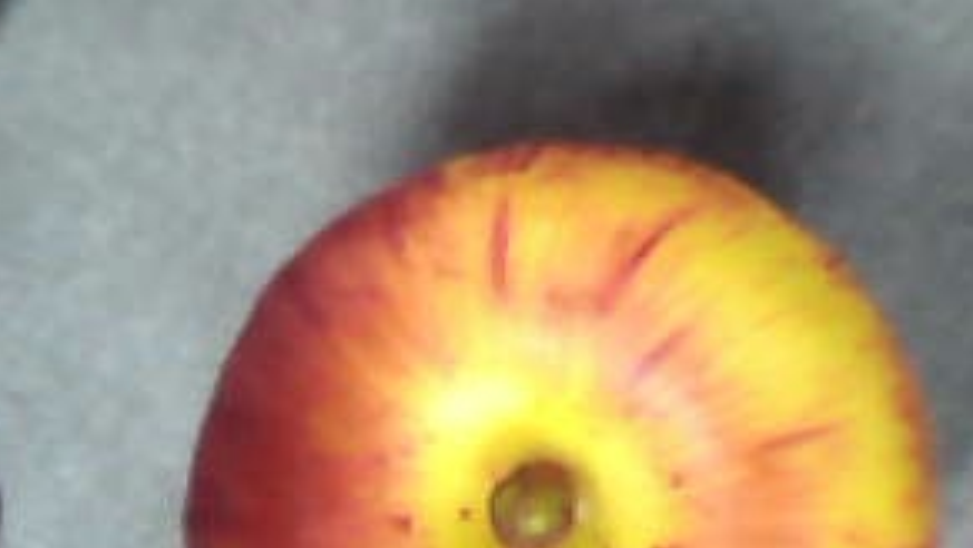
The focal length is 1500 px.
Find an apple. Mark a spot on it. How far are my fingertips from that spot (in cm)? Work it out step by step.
Where the fingertips would meet: pixel (533, 462), depth ≈ 13.4 cm
Apple: pixel (563, 502), depth ≈ 13.1 cm
Ahead = object depth - fingertip depth = 13.1 - 13.4 = -0.3 cm
Right of the fingertips ≈ 0.3 cm
Down from the fingertips ≈ 0.3 cm
Total distance = sqrt(ahead^2 + right^2 + down^2) = sqrt((-0.3)^2 + 0.3^2 + 0.3^2) = 0.5 cm
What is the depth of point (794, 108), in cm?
18.8
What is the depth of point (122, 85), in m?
0.194
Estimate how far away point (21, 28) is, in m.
0.195
